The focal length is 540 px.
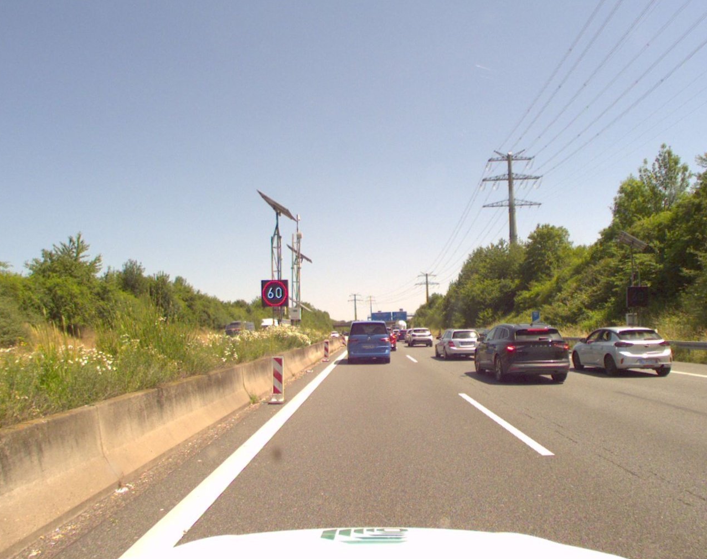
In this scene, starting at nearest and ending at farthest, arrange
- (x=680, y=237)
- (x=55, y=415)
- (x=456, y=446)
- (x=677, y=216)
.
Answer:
1. (x=55, y=415)
2. (x=456, y=446)
3. (x=680, y=237)
4. (x=677, y=216)

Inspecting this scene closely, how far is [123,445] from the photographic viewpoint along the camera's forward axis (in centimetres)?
562

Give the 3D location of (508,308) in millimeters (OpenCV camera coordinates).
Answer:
(21784, 4234, 75013)

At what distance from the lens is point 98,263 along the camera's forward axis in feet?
189

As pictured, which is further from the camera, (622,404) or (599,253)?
(599,253)

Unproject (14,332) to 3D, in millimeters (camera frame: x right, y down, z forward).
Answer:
(-24095, 3785, 38227)

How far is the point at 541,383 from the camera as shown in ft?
45.8

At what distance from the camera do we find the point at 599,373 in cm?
1642

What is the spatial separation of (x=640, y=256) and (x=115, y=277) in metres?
59.7

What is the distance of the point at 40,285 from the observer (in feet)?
154

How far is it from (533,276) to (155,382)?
66.5m

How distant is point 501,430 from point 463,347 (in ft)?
54.7

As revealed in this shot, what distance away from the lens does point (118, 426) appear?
562 cm

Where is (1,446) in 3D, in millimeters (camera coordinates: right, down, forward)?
(-2558, 1202, 3836)

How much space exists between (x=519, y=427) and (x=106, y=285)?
55.0m

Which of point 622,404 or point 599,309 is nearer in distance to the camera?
point 622,404

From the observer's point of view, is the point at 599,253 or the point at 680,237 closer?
the point at 680,237

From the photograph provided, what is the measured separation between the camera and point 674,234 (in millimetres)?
34419

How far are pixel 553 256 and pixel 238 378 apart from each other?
6201 centimetres

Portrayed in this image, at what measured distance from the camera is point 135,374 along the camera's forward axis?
6822mm

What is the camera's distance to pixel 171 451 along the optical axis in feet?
21.5

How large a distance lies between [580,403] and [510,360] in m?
3.83

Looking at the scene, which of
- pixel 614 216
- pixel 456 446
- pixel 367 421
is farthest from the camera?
pixel 614 216
